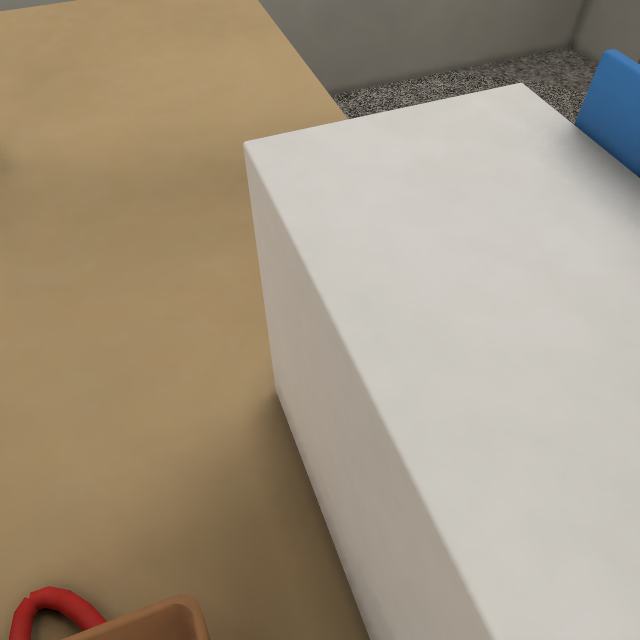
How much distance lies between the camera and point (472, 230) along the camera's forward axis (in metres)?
0.245

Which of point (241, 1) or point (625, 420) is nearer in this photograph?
point (625, 420)

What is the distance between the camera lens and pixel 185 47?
3.048ft

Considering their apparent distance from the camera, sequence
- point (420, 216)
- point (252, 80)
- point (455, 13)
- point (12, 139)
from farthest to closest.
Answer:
point (455, 13), point (252, 80), point (12, 139), point (420, 216)

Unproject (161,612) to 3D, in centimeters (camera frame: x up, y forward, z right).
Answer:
(-14.6, 26.6, -7.9)

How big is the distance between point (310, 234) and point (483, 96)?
0.520 feet

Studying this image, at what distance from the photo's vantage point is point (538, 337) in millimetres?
206

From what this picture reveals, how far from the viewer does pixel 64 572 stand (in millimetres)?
396

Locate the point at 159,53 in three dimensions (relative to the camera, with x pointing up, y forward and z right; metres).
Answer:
(0.458, 0.916, -0.276)

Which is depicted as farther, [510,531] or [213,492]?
[213,492]

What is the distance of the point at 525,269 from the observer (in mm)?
229

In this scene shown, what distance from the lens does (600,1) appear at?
2.307 m

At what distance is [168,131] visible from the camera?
0.765 meters

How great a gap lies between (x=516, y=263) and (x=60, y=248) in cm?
54.6

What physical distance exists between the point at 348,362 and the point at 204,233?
1.518ft

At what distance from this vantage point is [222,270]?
23.26 inches

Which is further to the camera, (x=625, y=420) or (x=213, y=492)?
(x=213, y=492)

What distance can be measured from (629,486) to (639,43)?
104.01 inches

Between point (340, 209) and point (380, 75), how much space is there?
89.28 inches

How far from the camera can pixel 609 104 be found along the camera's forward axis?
0.904ft

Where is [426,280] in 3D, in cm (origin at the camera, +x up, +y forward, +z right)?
(1.7, 22.6, 4.5)

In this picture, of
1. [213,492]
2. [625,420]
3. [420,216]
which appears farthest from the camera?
[213,492]

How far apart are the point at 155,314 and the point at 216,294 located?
6.6 centimetres
